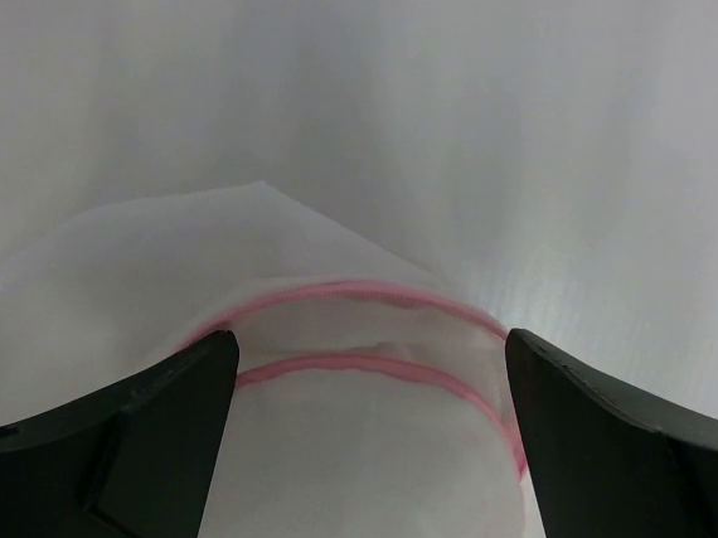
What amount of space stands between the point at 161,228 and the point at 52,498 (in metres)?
0.110

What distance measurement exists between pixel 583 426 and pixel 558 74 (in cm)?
12.9

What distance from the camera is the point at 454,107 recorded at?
0.171m

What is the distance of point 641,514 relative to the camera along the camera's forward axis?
0.073 meters

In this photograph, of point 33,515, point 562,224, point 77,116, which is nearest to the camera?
point 33,515

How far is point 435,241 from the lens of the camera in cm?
17.6

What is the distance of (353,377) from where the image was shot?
171mm

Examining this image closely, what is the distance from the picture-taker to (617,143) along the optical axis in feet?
0.584

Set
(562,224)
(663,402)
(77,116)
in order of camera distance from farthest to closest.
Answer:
(562,224) → (77,116) → (663,402)

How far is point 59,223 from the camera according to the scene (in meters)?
0.162

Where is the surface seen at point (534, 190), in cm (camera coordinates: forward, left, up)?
(17.7, -6.3, 2.8)

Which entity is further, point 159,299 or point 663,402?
point 159,299

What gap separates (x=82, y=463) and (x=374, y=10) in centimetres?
15.4

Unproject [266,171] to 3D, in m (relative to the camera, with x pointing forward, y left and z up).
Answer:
(0.167, 0.031, 0.033)

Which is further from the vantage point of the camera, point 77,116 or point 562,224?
point 562,224

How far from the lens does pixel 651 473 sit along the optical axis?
70mm

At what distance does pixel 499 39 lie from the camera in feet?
0.555

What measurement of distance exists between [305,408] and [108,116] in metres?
0.116

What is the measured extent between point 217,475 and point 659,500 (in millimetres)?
142

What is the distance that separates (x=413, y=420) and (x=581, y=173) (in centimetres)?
10.8

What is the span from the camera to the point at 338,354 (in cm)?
17.0

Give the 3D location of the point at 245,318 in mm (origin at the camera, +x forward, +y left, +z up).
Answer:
(163, 38, -16)

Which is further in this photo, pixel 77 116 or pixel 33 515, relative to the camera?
pixel 77 116
